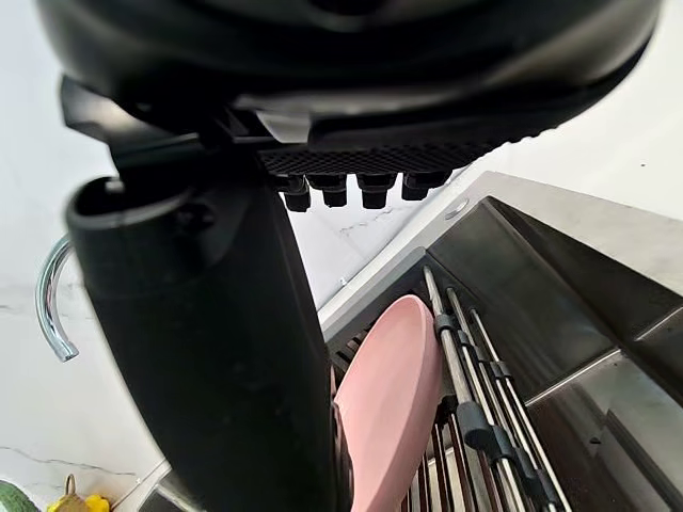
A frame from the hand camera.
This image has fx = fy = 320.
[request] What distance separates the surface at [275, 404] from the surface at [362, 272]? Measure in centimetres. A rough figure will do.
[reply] approximately 44cm
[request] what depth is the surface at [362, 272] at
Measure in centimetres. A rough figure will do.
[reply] approximately 49cm
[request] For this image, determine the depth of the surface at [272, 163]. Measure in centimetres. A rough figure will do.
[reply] approximately 7cm
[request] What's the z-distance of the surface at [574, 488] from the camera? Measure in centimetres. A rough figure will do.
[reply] approximately 24cm
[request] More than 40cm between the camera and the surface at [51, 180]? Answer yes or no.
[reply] yes
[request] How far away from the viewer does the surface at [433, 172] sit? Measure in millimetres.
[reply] approximately 78mm
